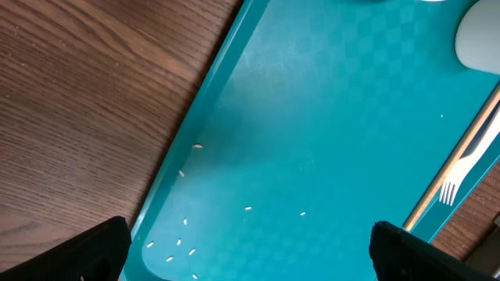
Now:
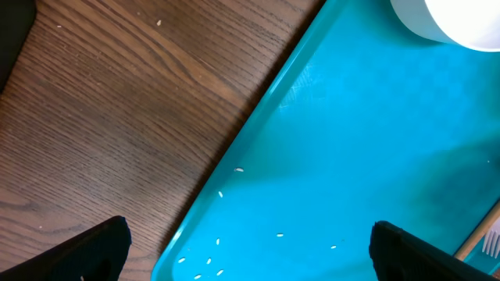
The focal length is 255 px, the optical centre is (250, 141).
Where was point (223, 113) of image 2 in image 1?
[173, 88]
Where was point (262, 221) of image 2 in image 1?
[229, 196]
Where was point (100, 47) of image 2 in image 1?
[16, 20]
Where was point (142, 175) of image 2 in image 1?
[93, 162]
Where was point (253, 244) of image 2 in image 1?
[222, 220]
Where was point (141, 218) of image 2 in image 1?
[101, 208]
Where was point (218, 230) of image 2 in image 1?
[184, 210]
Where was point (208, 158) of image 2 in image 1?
[164, 137]
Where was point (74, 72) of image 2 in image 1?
out of view
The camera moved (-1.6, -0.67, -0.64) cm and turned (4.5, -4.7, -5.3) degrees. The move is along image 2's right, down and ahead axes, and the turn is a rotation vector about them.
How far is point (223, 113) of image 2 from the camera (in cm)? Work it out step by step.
Same point in image 1: (173, 88)
Lens distortion: small
Corrected for the turn = (173, 88) rotated by (-4.5, 4.7, 5.3) degrees = (200, 104)
Parallax in x = 200 - 223 = -23 px
Pixels from centre = 200 - 250 = -50 px
Depth = (focal length * move right - pixels from centre * move ahead) / parallax = (255 * (-1.6) - (-50) * (-0.64)) / (-23) = (-408 - 32) / (-23) = -440 / (-23) = 19.1 cm
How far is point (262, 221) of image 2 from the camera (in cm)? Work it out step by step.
Same point in image 1: (229, 196)
Lens distortion: small
Corrected for the turn = (229, 196) rotated by (-4.5, 4.7, 5.3) degrees = (244, 216)
Parallax in x = 244 - 262 = -18 px
Pixels from centre = 244 - 250 = -6 px
Depth = (focal length * move right - pixels from centre * move ahead) / parallax = (255 * (-1.6) - (-6) * (-0.64)) / (-18) = (-408 - 3.84) / (-18) = -411.84 / (-18) = 22.9 cm
